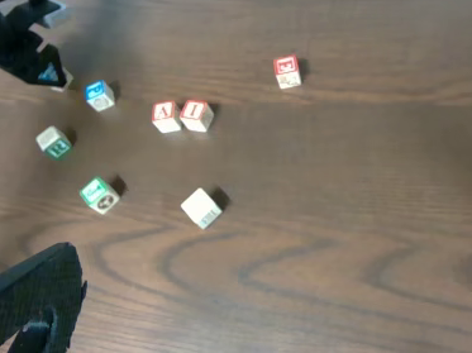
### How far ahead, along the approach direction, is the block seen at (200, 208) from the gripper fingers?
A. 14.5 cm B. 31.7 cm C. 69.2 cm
B

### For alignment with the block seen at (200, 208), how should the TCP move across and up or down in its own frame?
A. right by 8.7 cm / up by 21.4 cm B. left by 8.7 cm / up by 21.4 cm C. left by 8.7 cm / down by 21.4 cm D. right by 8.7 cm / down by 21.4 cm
C

